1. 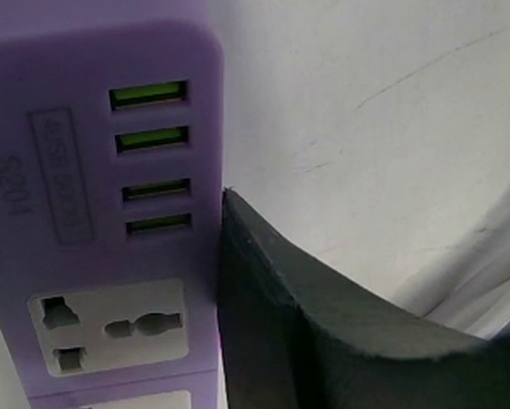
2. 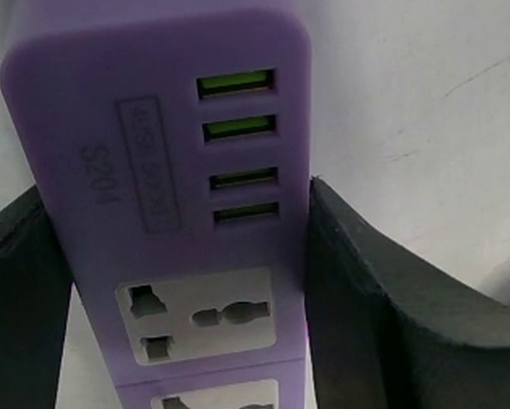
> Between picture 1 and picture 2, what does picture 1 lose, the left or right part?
left
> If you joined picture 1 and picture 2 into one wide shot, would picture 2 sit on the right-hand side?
no
